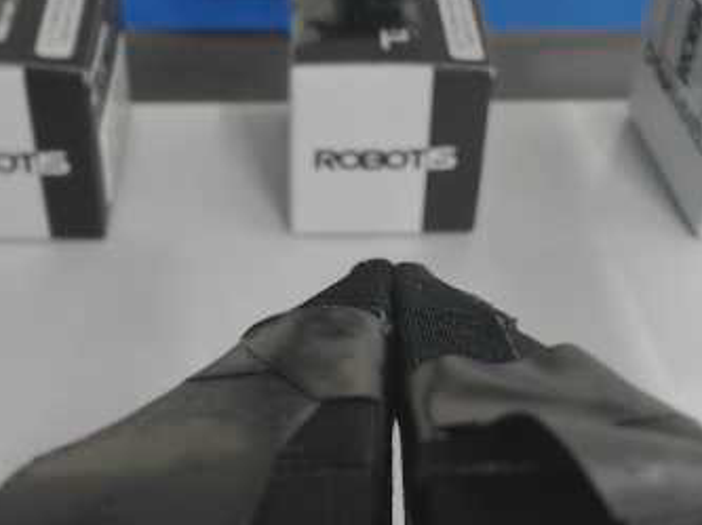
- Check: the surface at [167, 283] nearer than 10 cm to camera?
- No.
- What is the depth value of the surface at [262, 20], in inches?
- ~27.6 in.
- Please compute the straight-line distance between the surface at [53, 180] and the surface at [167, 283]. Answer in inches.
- ~1.5 in.
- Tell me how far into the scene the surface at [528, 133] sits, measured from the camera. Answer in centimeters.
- ~38.6 cm.
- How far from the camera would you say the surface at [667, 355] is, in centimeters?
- ~32.1 cm.
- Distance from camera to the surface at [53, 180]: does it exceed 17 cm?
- Yes.
